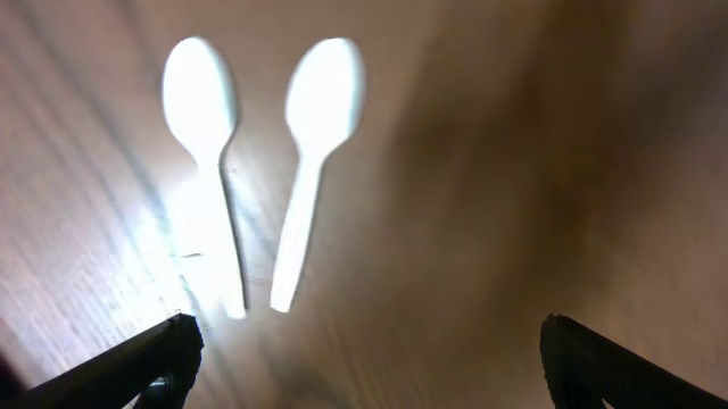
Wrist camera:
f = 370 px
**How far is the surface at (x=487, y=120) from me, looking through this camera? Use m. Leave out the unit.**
0.218

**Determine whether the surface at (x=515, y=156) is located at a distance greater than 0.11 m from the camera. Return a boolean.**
True

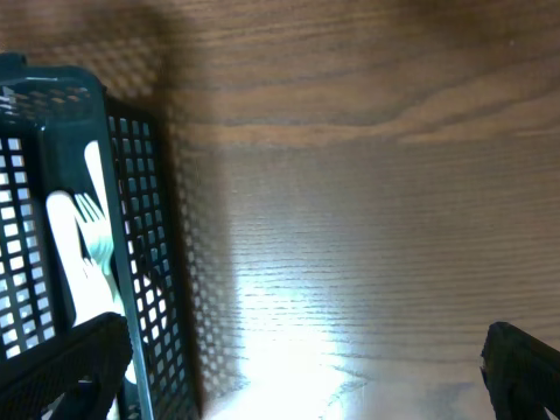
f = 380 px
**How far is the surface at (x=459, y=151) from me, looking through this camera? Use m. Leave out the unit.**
0.252

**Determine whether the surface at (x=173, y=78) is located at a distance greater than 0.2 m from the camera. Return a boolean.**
True

